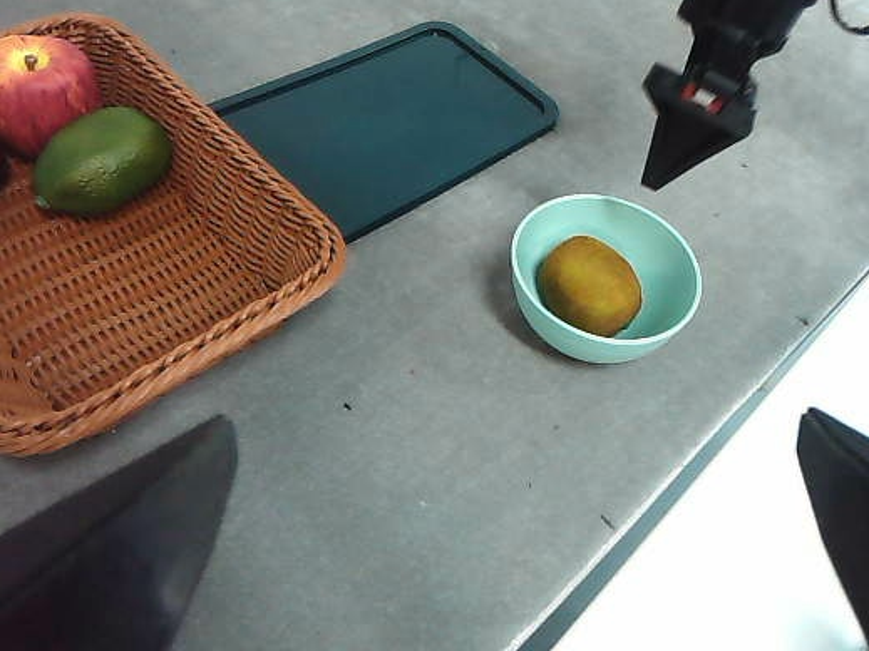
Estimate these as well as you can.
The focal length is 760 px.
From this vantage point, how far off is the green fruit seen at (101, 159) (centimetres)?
44.4
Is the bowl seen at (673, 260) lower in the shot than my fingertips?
no
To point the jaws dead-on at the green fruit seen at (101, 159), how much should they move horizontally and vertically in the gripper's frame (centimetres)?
left by 24.4 / down by 3.5
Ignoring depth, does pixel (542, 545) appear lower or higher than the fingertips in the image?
lower
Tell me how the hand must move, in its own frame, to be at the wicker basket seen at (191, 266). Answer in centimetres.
left by 20.0 / down by 10.0 / forward by 32.3
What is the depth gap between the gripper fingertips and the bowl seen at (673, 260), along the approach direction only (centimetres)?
35.9
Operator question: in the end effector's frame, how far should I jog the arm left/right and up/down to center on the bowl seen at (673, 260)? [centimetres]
right by 9.9 / down by 10.9
